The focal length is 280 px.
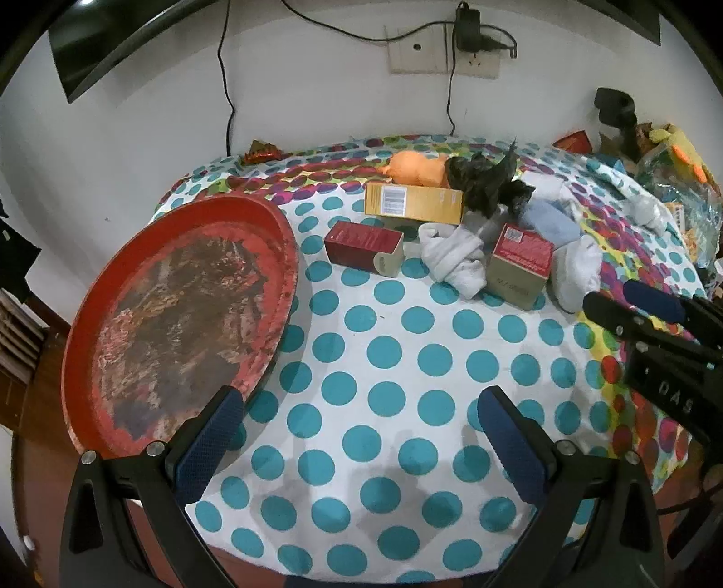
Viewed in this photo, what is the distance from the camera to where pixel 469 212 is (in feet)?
0.746

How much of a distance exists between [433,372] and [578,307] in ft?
0.460

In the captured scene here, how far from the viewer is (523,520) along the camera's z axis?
112 millimetres

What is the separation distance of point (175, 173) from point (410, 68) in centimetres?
44.1

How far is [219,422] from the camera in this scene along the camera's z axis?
0.082 metres

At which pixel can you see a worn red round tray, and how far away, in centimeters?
(180, 317), 24.2 centimeters

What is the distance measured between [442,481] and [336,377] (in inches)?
4.09

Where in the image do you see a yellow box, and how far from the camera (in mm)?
(414,203), 233 mm

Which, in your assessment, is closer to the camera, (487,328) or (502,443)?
(502,443)

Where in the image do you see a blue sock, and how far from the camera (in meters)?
[550, 222], 0.205 meters

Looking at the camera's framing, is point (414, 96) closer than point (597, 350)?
No

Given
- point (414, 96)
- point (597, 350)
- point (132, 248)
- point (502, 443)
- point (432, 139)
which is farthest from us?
point (432, 139)

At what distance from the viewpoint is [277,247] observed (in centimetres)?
25.5

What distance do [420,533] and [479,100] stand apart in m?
0.547

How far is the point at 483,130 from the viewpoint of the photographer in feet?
1.304

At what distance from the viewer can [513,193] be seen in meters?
0.200

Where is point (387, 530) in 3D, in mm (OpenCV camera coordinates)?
(16, 144, 126)

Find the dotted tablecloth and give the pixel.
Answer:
(383,353)

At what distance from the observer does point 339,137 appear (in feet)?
1.337

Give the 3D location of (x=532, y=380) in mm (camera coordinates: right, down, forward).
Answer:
(125, 61, 170)

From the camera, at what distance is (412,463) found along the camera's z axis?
0.496 feet

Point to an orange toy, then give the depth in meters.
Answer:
(415, 168), 0.277 meters
